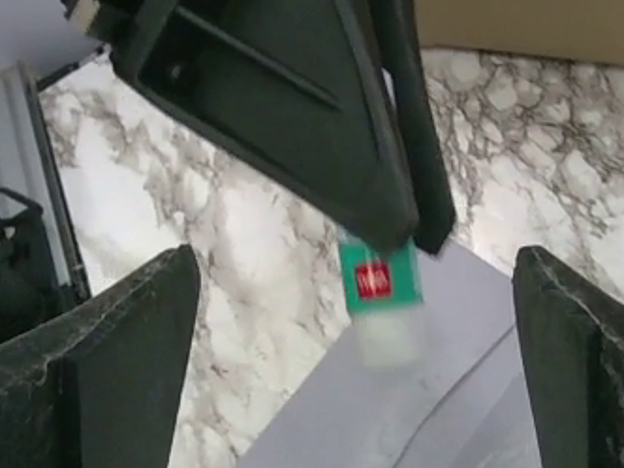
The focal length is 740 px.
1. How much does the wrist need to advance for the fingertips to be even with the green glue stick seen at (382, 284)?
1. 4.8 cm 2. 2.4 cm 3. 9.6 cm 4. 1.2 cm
4
